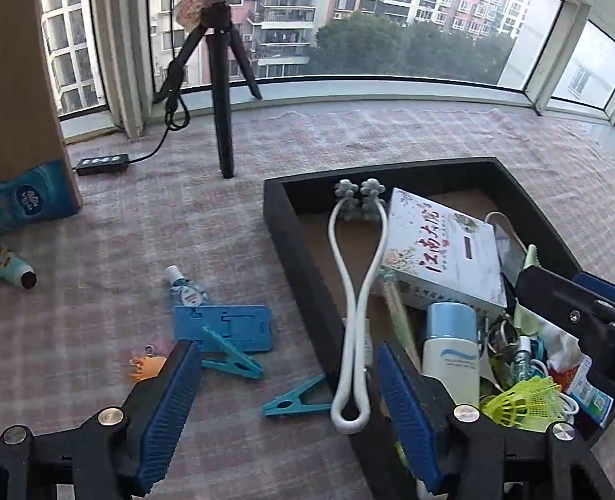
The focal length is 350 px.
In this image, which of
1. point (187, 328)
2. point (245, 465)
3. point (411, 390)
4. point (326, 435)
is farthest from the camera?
point (187, 328)

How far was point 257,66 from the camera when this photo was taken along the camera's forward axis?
0.468m

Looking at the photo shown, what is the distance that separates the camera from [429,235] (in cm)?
31.1

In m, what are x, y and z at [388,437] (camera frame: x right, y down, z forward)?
(0.052, 0.119, 0.198)

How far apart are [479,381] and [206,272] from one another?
241mm

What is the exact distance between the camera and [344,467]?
0.224m

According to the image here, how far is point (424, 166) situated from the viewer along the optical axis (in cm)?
37.8

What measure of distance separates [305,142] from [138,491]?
43.4cm

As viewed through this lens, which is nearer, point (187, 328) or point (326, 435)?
point (326, 435)

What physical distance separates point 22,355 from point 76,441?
0.261m

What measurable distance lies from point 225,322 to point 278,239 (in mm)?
94

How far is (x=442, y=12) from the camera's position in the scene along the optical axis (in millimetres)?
485

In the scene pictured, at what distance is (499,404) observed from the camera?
193 millimetres

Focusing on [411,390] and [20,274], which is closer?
[411,390]

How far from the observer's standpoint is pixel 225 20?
290 millimetres

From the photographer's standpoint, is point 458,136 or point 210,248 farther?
point 458,136

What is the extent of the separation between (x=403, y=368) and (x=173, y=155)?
38.3 centimetres

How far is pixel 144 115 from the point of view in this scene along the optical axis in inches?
16.07

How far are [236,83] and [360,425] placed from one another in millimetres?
469

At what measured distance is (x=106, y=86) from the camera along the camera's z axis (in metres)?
0.366

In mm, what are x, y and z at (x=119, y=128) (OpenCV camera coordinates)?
(-250, -163, 405)

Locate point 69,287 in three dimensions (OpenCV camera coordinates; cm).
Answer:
(-21.9, 3.5, 27.1)

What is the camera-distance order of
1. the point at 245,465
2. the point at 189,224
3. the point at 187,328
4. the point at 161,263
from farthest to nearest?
the point at 189,224 → the point at 161,263 → the point at 187,328 → the point at 245,465
